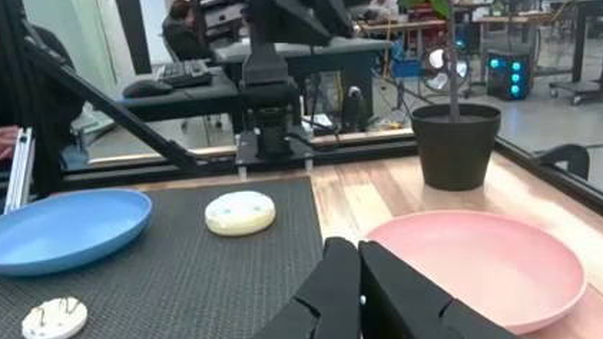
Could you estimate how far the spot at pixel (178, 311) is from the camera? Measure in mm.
414 mm
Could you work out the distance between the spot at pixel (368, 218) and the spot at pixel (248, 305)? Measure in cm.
20.5 cm
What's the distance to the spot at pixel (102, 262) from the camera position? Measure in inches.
20.2 in
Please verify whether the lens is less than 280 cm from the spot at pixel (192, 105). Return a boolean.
true
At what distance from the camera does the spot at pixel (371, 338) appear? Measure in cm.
8.7 cm
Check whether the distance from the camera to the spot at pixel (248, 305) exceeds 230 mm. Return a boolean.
true
